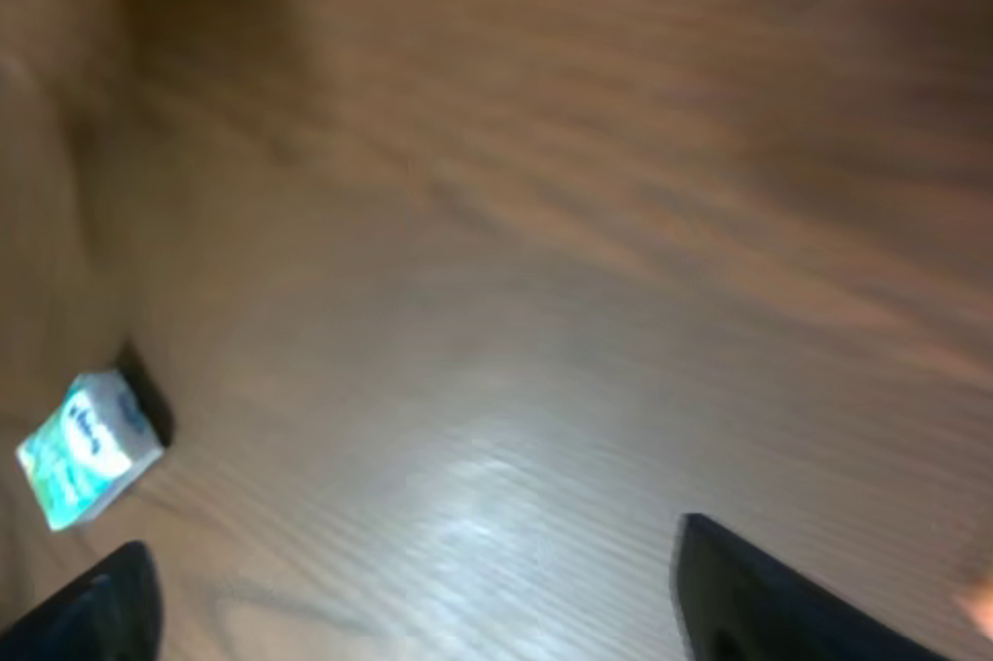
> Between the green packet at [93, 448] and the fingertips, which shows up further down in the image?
the fingertips
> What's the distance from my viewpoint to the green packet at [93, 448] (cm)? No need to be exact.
32
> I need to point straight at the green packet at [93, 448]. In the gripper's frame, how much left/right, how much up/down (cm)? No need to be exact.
left by 15, then down by 11
